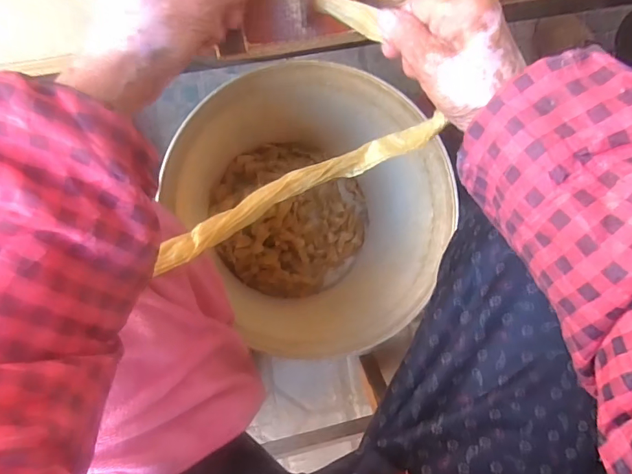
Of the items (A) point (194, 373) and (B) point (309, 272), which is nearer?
(A) point (194, 373)

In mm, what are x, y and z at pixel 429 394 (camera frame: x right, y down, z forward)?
(83, 115, 336)

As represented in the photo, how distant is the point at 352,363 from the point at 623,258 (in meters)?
0.637

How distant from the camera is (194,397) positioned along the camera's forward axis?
1.122 ft

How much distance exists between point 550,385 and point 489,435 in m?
0.053

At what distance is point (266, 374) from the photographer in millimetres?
790

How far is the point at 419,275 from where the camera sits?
0.505m

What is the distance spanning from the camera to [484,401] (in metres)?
0.313

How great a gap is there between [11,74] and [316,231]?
0.602m

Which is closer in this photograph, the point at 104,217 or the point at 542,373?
the point at 104,217

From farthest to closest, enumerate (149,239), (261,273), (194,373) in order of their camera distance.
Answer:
1. (261,273)
2. (194,373)
3. (149,239)

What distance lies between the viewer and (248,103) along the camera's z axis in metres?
0.511

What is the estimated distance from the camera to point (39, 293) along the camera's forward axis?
198 mm

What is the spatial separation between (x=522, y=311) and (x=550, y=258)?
0.093 m

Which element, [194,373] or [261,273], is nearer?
[194,373]

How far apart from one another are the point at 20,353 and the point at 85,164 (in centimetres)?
8.9

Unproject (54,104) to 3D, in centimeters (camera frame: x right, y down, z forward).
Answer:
(-11.4, -5.7, 19.2)

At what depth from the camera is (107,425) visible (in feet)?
0.977

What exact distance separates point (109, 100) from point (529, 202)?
0.222m

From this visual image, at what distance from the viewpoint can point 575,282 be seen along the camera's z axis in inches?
9.08

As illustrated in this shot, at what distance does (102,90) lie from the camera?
22.2cm

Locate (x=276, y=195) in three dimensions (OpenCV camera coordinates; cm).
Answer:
(-2.9, -3.0, 33.1)

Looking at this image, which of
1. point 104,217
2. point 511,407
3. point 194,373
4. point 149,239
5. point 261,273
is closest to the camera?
point 104,217
